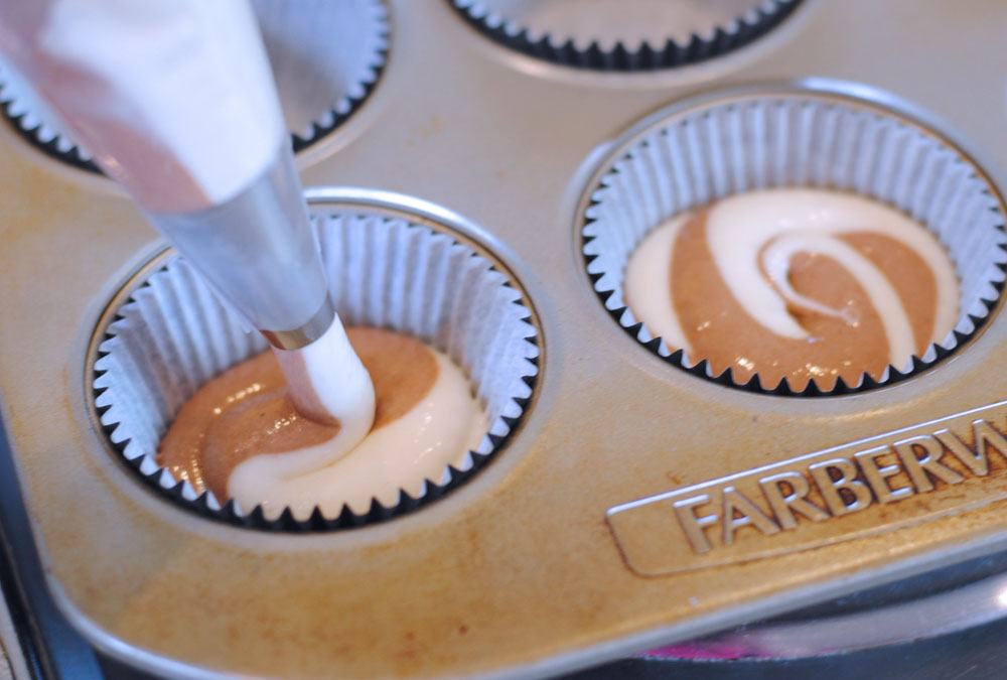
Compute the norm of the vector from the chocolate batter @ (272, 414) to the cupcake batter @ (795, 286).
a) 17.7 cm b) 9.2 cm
b) 9.2 cm
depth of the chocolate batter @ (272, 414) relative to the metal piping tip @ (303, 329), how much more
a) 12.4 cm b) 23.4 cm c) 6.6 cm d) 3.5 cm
d) 3.5 cm
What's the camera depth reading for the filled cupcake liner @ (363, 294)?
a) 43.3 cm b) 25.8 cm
b) 25.8 cm
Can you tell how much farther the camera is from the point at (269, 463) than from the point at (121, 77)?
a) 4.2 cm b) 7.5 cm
b) 7.5 cm
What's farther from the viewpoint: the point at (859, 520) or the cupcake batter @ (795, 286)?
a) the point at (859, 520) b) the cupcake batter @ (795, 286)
b) the cupcake batter @ (795, 286)
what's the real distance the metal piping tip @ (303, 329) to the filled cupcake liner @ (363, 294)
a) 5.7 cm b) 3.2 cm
a) 5.7 cm
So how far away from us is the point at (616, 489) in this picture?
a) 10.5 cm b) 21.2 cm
b) 21.2 cm
